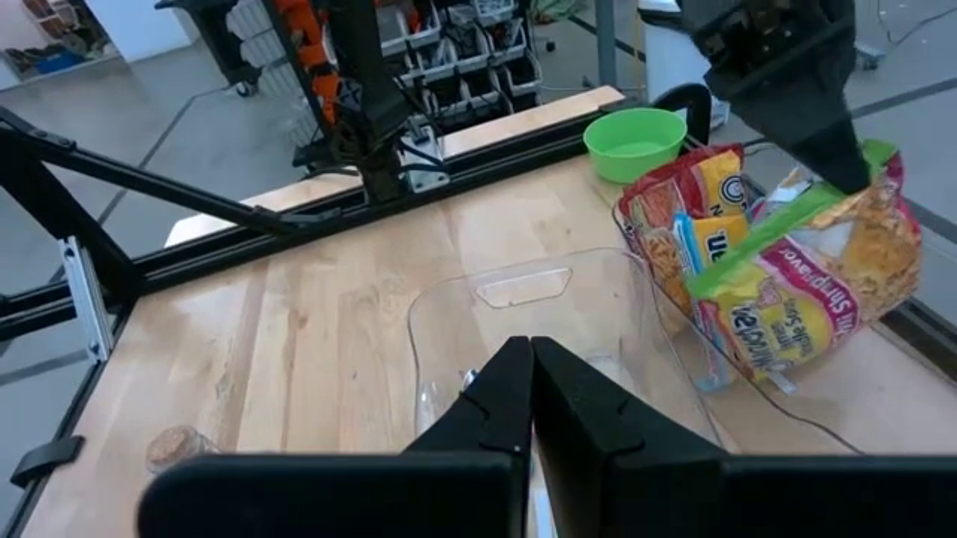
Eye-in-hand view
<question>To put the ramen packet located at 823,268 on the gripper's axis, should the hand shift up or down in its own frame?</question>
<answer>To aim directly at the ramen packet located at 823,268, the end effector must shift, in its own frame, down.</answer>
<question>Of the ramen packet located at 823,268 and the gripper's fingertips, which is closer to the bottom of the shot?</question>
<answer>The gripper's fingertips are nearer the bottom of the shot than the ramen packet located at 823,268.</answer>
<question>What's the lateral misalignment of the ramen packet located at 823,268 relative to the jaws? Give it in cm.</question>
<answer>With respect to the gripper tips, the lateral displacement of the ramen packet located at 823,268 is 18.5 cm right.</answer>
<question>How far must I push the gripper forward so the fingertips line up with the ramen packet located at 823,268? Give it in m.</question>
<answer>The along-axis distance from the fingertips to the ramen packet located at 823,268 works out to 0.161 m.</answer>
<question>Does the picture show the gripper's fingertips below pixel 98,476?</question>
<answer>No.</answer>
